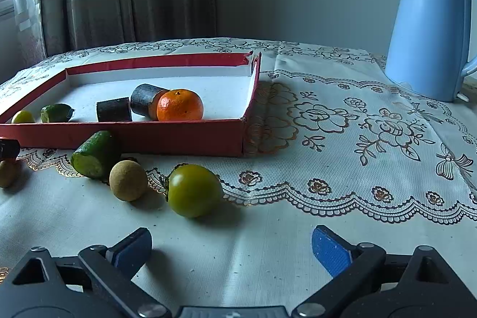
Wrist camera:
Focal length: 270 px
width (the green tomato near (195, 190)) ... 34 millimeters
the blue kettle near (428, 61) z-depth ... 324 millimeters
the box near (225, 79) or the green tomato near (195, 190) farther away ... the box
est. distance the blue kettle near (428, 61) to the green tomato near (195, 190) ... 416 millimeters
